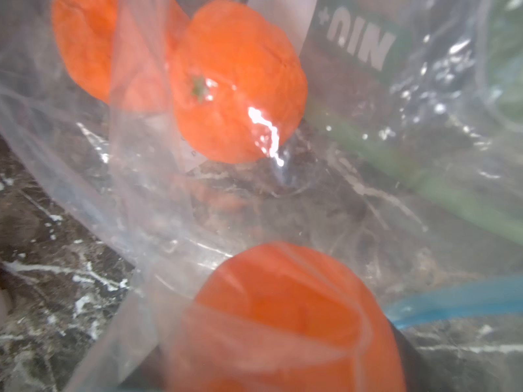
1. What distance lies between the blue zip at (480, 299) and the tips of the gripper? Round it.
15 cm.
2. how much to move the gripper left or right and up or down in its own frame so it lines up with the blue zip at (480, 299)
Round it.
Right 14 cm and down 4 cm.
